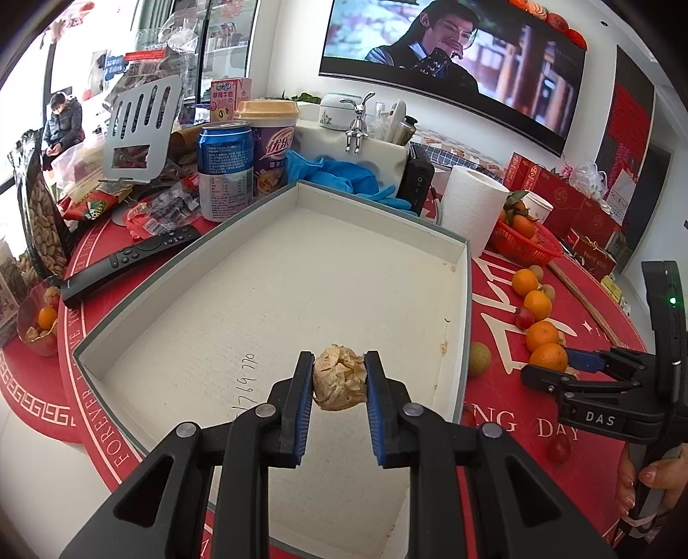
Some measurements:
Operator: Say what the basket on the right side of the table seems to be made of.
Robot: The basket seems to be made of red plastic.
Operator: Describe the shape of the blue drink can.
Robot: The can is a cylinder.
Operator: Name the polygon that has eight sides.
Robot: An octagon
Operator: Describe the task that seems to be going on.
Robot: A gripper seems to be picking up a crumpled, pale brown ball and holding it over a shallow tray.
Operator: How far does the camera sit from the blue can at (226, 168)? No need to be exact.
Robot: about 23 cm
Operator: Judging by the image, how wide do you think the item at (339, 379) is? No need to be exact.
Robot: about 2 cm
